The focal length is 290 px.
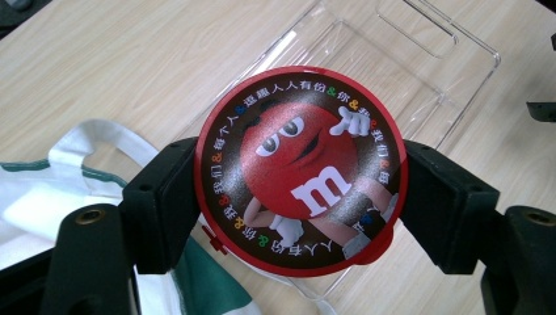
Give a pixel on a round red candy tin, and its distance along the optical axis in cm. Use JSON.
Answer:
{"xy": [302, 168], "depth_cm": 7.4}

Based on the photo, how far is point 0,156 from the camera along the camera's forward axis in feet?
0.944

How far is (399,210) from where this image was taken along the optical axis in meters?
0.077

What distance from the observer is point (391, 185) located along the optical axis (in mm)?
77

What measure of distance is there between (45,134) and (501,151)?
19.20 inches

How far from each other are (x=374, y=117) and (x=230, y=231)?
0.049m

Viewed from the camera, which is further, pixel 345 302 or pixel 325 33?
pixel 325 33

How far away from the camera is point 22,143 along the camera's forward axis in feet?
0.956

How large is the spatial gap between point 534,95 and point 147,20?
1.494ft

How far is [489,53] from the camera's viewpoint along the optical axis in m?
0.336

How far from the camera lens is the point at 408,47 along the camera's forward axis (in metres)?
0.332

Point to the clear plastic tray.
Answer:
(394, 59)

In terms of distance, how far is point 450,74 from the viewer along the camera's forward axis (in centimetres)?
32.7

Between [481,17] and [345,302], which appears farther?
[481,17]

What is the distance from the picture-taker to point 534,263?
0.172 ft

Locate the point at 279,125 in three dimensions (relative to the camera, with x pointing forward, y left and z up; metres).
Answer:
(0.076, 0.000, 0.009)

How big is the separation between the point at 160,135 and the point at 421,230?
274 mm

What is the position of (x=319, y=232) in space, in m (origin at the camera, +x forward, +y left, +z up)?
(0.074, -0.011, -0.019)

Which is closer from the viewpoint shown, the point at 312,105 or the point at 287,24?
the point at 312,105
